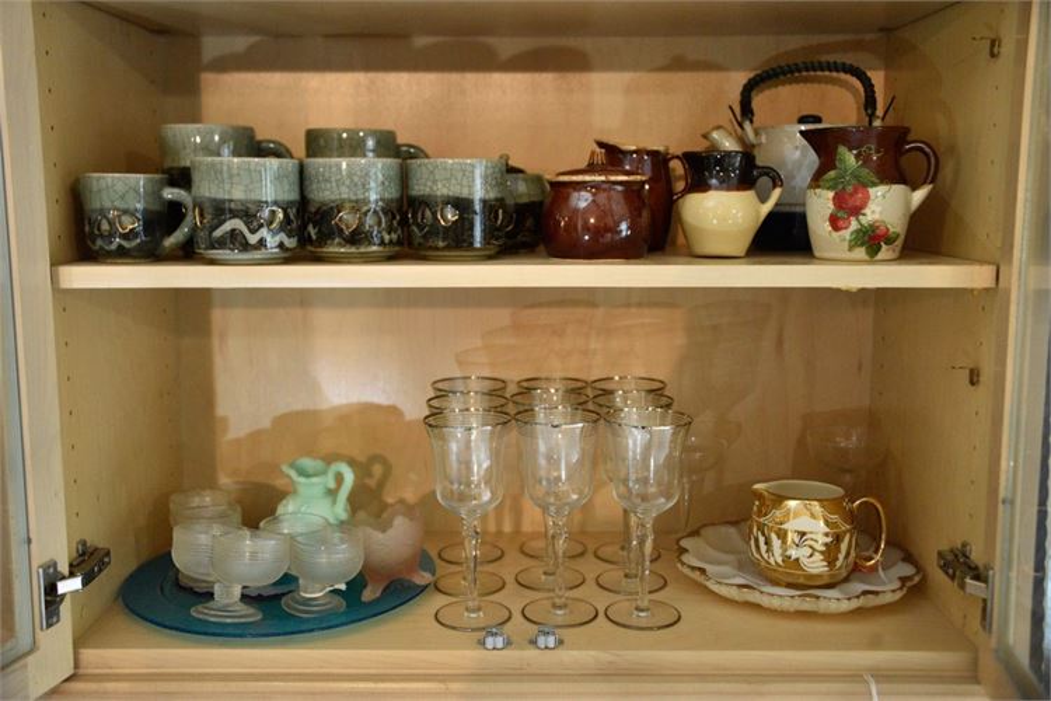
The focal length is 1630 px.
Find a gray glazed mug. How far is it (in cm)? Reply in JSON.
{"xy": [210, 146], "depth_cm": 171.0}
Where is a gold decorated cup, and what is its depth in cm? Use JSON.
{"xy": [807, 533], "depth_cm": 172.3}
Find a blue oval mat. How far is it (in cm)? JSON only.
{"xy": [177, 603], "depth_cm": 174.0}
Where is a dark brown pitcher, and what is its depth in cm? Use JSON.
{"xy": [653, 182], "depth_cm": 177.0}
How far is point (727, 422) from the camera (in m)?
1.96
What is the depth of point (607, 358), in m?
1.95
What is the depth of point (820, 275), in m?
1.61
